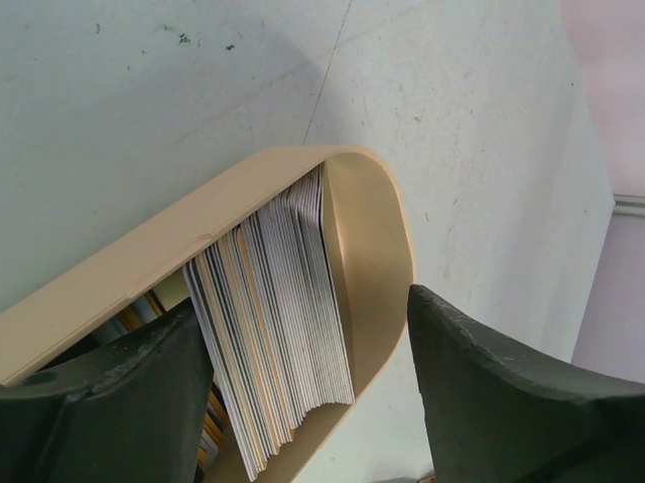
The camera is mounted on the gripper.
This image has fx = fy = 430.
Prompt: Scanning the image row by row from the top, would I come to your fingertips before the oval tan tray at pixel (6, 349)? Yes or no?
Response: Yes

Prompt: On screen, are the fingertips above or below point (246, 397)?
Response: Above

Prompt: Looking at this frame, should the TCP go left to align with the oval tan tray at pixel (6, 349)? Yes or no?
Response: Yes

